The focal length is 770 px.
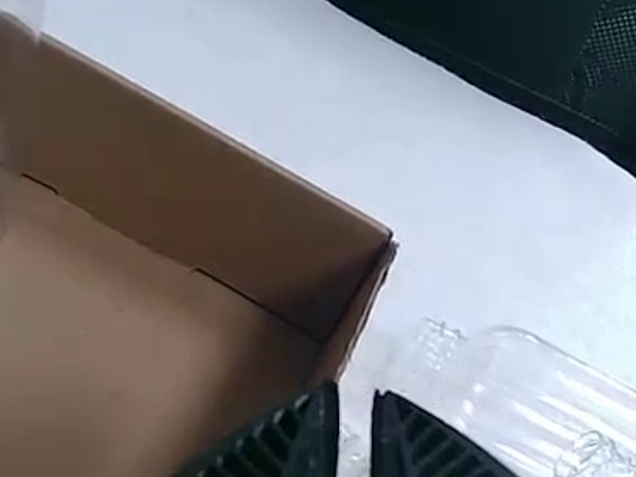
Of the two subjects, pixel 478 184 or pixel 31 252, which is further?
pixel 478 184

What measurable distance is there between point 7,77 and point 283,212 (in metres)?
0.083

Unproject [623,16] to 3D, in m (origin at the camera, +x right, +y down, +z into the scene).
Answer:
(0.211, -0.154, 0.530)

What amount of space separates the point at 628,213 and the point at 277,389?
9.73 inches

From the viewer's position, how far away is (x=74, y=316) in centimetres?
23.7

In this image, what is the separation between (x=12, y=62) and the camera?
21.9cm

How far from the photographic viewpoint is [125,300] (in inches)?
9.74

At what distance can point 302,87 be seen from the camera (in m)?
0.371

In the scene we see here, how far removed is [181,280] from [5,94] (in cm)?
7.4

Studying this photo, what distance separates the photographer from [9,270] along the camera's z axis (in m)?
0.241

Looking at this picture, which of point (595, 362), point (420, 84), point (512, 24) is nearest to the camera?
point (595, 362)

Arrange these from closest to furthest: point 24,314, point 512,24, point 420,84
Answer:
point 24,314
point 420,84
point 512,24

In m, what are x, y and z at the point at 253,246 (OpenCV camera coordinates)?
(-0.021, 0.003, 0.250)

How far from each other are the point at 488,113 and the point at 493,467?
335 millimetres

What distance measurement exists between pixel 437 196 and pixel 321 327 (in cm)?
11.8

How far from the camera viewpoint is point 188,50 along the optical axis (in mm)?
352

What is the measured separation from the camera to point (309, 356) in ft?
0.848

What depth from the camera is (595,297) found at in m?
0.345

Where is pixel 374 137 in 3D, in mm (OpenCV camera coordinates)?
(27, -48, 366)

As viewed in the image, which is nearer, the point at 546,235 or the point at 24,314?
the point at 24,314

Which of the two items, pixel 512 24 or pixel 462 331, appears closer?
pixel 462 331

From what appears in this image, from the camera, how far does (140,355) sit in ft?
0.775

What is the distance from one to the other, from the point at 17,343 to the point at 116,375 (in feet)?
0.091
